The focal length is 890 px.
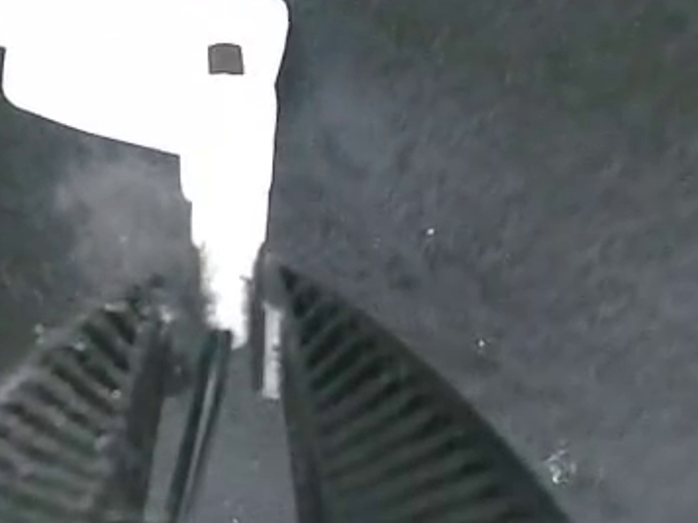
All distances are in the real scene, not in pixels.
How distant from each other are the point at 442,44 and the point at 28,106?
82 mm

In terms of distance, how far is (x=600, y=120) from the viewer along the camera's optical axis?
0.185 metres

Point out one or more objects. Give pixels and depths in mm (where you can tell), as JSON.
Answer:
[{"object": "little white plug", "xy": [230, 222]}, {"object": "white socket block", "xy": [140, 61], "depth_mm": 157}]

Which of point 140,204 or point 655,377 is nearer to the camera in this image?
point 140,204

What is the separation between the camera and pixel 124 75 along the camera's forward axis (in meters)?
0.158

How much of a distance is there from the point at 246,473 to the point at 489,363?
74 millimetres

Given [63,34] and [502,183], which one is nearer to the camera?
[63,34]

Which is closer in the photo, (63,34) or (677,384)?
(63,34)

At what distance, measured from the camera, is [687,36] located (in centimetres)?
17.4

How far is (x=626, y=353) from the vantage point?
8.76 inches

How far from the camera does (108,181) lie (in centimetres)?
19.1

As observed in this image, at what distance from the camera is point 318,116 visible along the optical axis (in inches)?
7.18

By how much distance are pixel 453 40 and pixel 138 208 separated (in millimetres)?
78

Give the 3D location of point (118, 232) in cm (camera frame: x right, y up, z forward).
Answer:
(-5.2, 0.6, 19.9)

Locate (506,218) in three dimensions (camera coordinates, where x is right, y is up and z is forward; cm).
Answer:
(3.4, 1.0, 19.9)

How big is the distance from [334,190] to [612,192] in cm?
5.9

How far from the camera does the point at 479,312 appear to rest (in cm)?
21.4

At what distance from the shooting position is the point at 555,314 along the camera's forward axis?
215 mm
